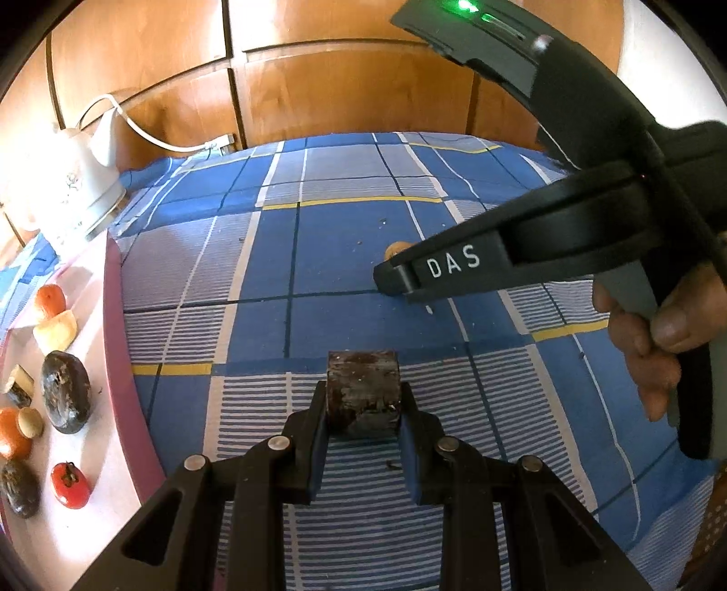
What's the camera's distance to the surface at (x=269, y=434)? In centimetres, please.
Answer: around 11.1 centimetres
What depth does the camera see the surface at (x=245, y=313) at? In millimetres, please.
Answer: around 154 millimetres
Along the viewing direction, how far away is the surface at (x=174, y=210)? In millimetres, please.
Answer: around 230 millimetres
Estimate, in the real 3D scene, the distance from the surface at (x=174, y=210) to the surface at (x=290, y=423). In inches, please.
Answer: around 10.6 inches
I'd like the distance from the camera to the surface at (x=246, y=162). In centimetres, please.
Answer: around 30.1 centimetres
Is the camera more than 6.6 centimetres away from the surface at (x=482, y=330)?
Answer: yes
